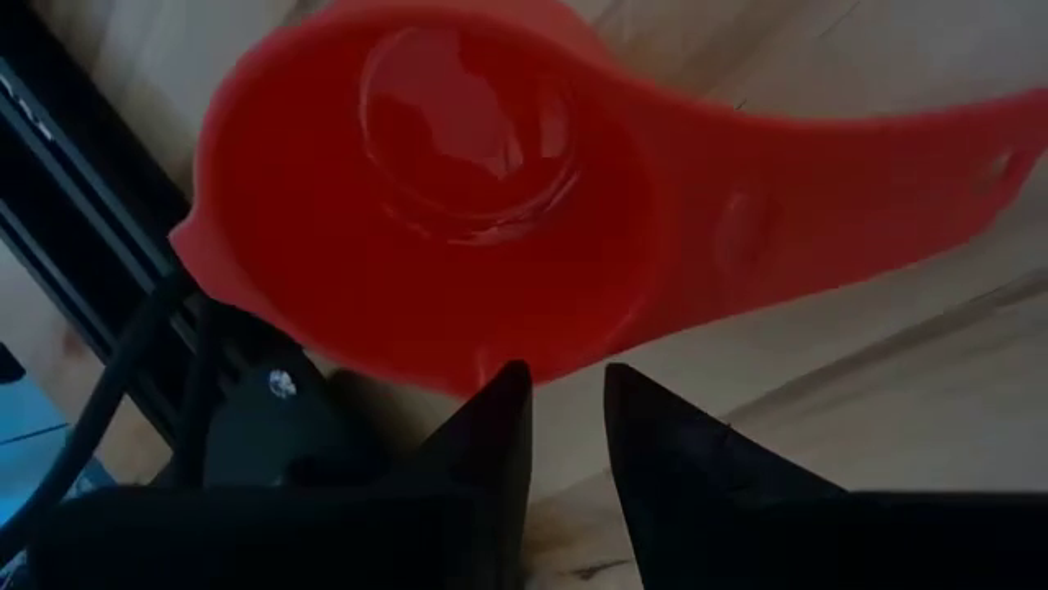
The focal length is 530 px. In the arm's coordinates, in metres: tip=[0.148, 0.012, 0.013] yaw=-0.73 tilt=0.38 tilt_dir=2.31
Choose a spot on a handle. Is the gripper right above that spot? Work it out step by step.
Handle: pixel (852, 195)
Spot straight below the gripper: (614, 334)
Offset right in the image: about 0.045 m
Offset up in the image: about 0.041 m
Image right, in the arm's axes = (cos(yaw), sin(yaw)) = (cos(-0.73), sin(-0.73)) = (0.745, -0.667)
Image up, in the arm's axes = (-sin(yaw), cos(yaw)) = (0.667, 0.745)
Move = offset right * image right + offset up * image up = 0.045 * (0.745, -0.667) + 0.041 * (0.667, 0.745) = (0.061, 0.001) m
Goal = tip + move = (0.148, 0.012) + (0.061, 0.001) = (0.209, 0.013) m
Distance to move = sqrt(0.061^2 + 0.001^2) = 0.061 m
Lined up (within 0.02 m)? 0.061 >= 0.02, so no
